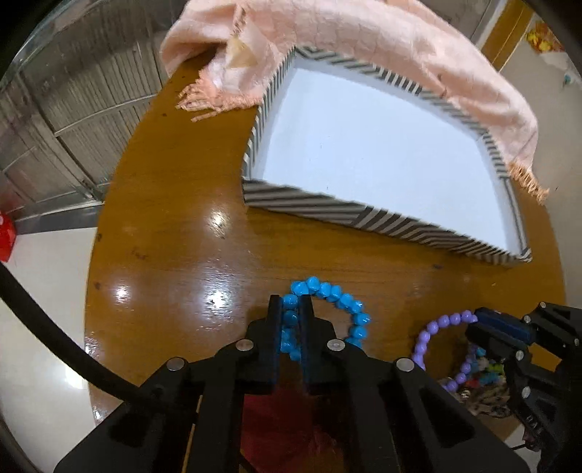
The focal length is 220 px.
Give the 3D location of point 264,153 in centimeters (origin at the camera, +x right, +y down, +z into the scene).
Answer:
(-2.2, -7.4, 17.1)

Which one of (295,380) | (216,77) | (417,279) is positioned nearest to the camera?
(295,380)

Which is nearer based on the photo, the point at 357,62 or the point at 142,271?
the point at 142,271

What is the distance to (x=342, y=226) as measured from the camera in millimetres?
166

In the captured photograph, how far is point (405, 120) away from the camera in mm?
222

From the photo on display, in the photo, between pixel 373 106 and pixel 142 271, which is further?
pixel 373 106

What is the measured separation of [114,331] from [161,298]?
52mm

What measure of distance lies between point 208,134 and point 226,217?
9.4cm

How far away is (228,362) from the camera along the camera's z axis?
7.1 centimetres

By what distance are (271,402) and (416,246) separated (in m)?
0.16

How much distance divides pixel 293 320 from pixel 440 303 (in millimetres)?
127

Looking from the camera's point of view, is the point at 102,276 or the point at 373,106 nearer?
the point at 102,276

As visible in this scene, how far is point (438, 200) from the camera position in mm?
188

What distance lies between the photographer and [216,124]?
0.620 ft

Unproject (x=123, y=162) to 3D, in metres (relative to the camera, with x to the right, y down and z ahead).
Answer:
(-0.166, -0.081, 0.163)

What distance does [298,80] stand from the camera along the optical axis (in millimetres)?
217

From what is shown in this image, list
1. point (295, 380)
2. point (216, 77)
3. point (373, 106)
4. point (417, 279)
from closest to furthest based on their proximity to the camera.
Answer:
point (295, 380) < point (417, 279) < point (216, 77) < point (373, 106)

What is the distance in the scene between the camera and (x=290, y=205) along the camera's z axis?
0.478 ft

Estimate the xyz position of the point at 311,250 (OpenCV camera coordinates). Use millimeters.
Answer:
(14, 4, 157)

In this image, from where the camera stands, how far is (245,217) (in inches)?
6.26

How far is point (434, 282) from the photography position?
6.33 inches

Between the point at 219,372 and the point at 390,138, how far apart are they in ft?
0.81

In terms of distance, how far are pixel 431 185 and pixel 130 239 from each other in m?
0.28
